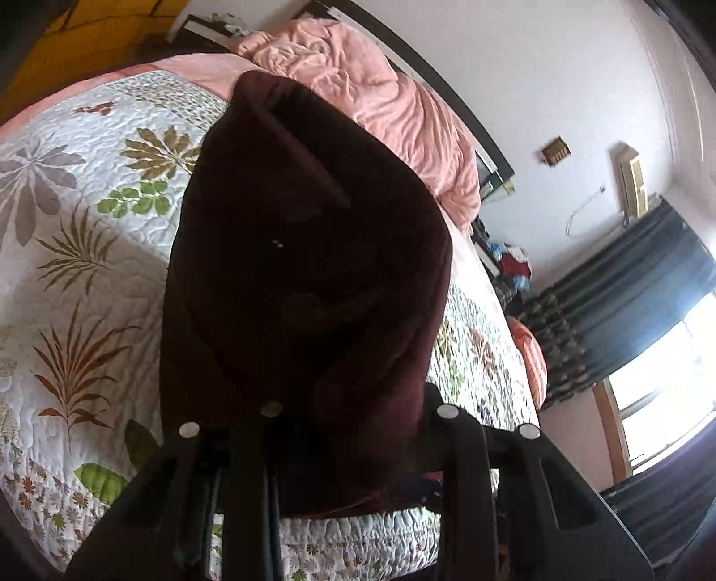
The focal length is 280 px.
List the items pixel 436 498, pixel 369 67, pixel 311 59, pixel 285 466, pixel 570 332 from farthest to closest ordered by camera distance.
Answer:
pixel 570 332 → pixel 369 67 → pixel 311 59 → pixel 436 498 → pixel 285 466

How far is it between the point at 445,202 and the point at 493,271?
1.010 m

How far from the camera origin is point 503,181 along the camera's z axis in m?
1.886

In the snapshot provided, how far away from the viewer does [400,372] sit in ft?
0.273

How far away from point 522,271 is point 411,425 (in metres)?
2.620

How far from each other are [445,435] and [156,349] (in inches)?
8.51

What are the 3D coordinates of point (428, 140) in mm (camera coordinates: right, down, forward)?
(342, -767, 1189)

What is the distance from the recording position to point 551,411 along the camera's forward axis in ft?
6.535

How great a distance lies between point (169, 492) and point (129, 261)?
9.12 inches

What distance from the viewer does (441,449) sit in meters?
0.070

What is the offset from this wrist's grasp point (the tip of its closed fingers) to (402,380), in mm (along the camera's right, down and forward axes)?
(13, -8, -49)

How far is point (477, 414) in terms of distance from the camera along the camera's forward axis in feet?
1.658

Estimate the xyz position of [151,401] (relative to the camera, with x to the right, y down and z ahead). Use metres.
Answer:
(-0.158, 0.082, 0.152)

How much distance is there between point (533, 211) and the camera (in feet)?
6.805

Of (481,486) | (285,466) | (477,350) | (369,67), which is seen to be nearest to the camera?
(481,486)

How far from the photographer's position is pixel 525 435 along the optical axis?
0.064m

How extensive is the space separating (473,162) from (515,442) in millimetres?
1640

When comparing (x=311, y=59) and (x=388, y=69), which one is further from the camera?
(x=388, y=69)

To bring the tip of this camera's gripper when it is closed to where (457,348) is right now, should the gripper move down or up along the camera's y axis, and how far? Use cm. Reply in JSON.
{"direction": "down", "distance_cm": 9.0}

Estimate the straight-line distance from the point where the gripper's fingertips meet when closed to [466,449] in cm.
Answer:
7.6

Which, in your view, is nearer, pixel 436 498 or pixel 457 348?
pixel 436 498

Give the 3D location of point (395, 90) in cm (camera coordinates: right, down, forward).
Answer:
(16.5, -94.3, 101.5)

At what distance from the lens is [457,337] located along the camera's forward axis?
617 millimetres

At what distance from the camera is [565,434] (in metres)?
1.761

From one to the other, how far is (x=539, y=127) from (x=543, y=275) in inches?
67.49

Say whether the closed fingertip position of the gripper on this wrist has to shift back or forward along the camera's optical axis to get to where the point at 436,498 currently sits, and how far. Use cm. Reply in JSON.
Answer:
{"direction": "forward", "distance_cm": 6.2}

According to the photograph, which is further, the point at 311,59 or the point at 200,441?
the point at 311,59
